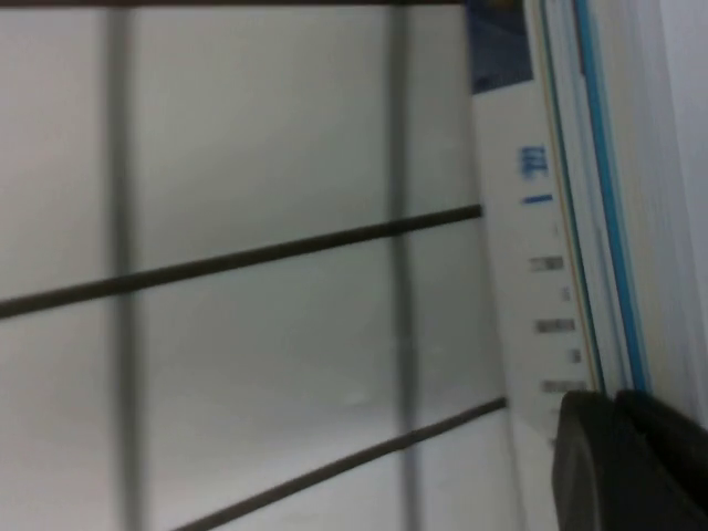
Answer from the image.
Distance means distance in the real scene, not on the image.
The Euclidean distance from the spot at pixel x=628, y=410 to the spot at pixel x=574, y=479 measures 1.3 centimetres.
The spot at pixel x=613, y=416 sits 10.0 centimetres from the camera.
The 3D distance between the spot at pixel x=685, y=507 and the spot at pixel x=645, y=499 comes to 0.4 centimetres.
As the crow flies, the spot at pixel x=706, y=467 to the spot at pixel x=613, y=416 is 1.6 centimetres.
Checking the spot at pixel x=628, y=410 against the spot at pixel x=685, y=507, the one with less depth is the spot at pixel x=685, y=507.
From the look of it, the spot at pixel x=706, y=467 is 8.6 centimetres from the camera.
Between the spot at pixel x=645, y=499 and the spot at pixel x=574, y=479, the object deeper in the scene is the spot at pixel x=574, y=479.
